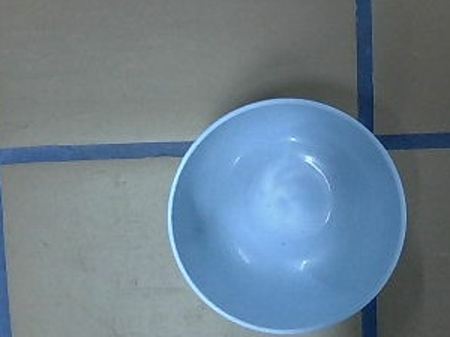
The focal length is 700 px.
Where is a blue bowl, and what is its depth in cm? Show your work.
Location: (287, 202)
Edge pixels: (168, 216), (405, 216)
Apparent span = 405 - 168 = 237 px
Physical span: about 14.2 cm
Depth = focal length * physical span / apparent span = 700 * 14.2 / 237 = 41.9 cm
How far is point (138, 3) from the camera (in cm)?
43.3
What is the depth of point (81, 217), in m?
0.45
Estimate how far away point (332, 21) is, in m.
0.43
